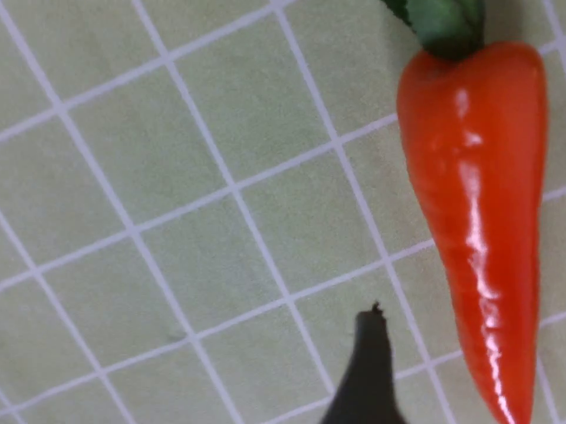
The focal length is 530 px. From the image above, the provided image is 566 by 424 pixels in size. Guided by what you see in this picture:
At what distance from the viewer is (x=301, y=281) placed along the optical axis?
7.97 inches

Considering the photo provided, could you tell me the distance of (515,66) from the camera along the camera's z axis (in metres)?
0.144

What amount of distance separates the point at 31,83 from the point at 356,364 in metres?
0.149

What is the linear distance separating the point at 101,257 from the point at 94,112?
53mm

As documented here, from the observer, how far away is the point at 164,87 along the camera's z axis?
18.2 centimetres

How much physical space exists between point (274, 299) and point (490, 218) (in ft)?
0.283

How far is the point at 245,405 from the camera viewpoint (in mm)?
217

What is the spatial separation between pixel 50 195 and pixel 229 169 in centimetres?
6.4

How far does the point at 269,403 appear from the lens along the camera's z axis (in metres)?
0.217

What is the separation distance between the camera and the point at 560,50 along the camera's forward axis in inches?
7.13

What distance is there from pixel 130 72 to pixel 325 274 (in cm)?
9.9

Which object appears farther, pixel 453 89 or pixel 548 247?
pixel 548 247

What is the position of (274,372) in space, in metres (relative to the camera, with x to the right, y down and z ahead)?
(-0.003, 0.064, 0.213)

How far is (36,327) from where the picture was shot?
20.7 centimetres

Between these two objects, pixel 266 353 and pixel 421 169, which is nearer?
pixel 421 169

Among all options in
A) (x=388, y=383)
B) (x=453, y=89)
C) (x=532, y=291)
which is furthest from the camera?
(x=532, y=291)

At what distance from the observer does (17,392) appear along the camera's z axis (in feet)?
0.705

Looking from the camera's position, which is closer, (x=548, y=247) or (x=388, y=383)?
(x=388, y=383)

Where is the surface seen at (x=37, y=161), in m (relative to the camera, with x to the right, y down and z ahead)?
(-0.085, -0.017, 0.189)

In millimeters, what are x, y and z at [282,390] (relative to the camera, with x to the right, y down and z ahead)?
(0, 73, 216)

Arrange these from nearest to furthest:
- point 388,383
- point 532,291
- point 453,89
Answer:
point 388,383 → point 453,89 → point 532,291

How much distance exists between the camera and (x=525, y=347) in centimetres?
17.4

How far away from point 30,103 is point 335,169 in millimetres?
106
